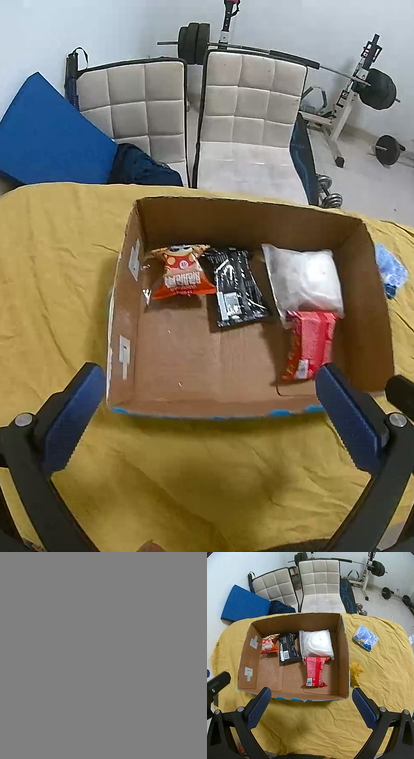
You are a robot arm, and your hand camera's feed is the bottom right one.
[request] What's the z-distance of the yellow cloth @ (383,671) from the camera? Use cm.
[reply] Approximately 31cm.
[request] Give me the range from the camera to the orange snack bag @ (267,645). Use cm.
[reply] Somewhere near 34cm.
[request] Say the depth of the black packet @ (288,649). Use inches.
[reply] Roughly 14in from the viewpoint.
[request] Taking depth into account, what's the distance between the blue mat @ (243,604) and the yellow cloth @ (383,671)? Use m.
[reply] Approximately 0.98m.
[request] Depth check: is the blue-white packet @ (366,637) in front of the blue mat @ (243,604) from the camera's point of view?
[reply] Yes
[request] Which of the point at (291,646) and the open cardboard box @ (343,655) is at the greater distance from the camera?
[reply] Probably the point at (291,646).
